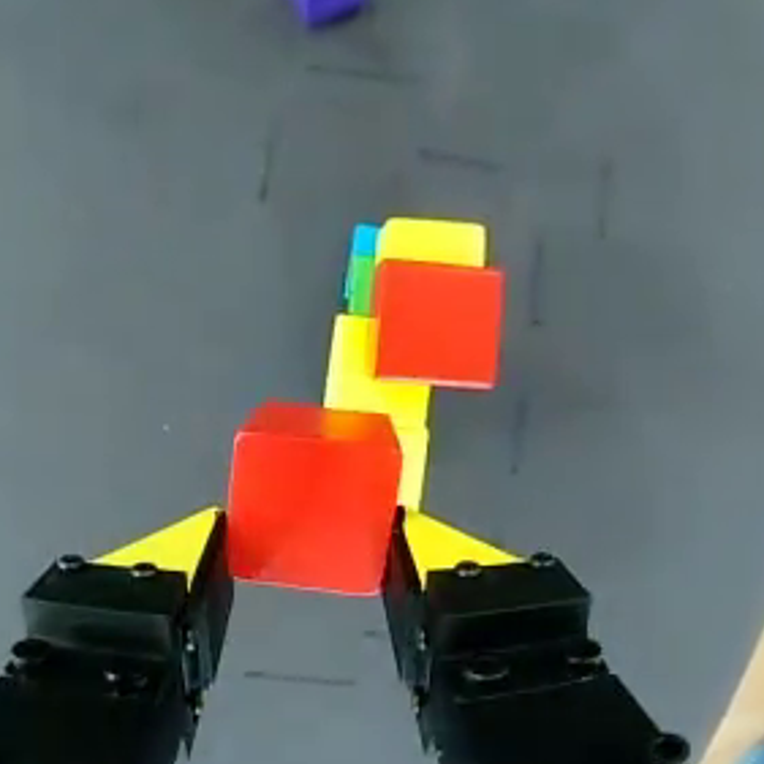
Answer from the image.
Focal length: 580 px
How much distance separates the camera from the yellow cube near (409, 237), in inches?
6.5 in

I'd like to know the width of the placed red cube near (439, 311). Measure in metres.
0.030 m

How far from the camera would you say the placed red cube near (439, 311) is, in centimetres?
13.7 cm

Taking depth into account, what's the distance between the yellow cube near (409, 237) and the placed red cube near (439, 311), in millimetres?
36 mm

